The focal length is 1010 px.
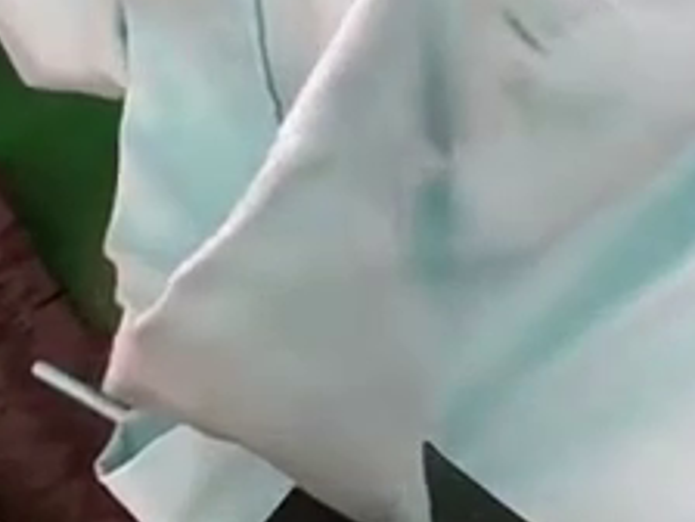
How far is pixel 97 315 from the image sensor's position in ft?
0.76

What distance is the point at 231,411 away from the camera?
0.09m

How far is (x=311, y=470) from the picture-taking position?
85 mm

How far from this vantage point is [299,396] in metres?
0.09

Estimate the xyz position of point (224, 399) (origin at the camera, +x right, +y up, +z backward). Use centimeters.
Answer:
(-1.1, -1.2, -8.5)

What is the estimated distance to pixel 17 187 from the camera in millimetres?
244

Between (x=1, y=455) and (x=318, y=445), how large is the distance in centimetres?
12.9

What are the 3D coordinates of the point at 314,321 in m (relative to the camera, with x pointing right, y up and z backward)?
(-0.003, -0.005, -0.086)

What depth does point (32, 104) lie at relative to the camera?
25.2 centimetres

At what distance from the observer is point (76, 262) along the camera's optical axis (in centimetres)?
23.6

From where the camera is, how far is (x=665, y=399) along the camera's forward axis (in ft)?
0.51

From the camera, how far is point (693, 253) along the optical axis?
15.1 cm

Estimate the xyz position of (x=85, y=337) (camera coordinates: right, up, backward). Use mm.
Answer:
(-54, -16, -202)
